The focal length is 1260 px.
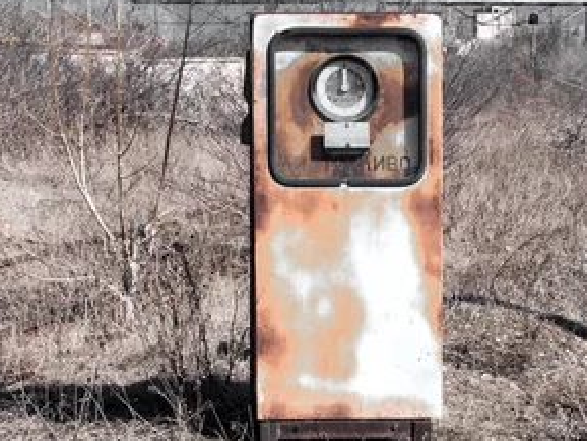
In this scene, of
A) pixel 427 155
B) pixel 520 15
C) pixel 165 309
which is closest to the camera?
pixel 427 155

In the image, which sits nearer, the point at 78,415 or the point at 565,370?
the point at 78,415

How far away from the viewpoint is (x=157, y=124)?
16741 mm

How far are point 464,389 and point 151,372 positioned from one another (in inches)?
60.5

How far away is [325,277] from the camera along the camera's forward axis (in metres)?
4.55

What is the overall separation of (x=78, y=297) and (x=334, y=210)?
352 centimetres

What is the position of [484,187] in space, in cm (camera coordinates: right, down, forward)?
(177, -30, 1162)

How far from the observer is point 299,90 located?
14.6 feet

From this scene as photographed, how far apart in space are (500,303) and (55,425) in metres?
3.43

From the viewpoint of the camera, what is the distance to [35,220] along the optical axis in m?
11.0

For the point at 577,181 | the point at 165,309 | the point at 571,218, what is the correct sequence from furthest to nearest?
the point at 577,181 > the point at 571,218 > the point at 165,309

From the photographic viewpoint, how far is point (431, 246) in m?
4.50

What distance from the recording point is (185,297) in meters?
7.67

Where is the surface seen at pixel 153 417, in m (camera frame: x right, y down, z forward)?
(-0.60, 0.84, 5.44)

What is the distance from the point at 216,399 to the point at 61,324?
71.6 inches

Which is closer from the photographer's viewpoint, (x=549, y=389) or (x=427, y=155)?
(x=427, y=155)

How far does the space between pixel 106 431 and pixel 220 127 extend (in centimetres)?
791

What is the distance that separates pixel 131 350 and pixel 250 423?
186 cm

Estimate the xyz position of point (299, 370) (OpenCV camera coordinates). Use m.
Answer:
(0.02, 0.55, 4.61)

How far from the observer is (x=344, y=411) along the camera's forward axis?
15.2 ft

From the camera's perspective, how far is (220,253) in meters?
9.19

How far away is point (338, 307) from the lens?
4.57m
